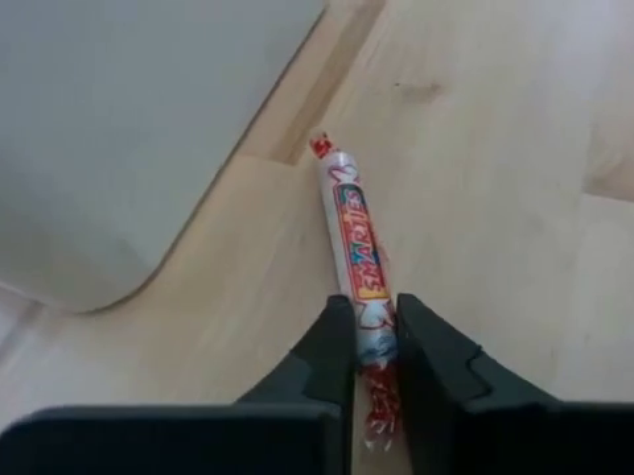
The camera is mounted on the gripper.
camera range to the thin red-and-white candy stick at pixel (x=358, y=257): 0.104 meters
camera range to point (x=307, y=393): 0.061 meters
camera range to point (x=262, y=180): 0.132 meters
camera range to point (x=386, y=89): 0.142 meters
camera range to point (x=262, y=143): 0.140 meters
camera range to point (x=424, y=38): 0.150 meters
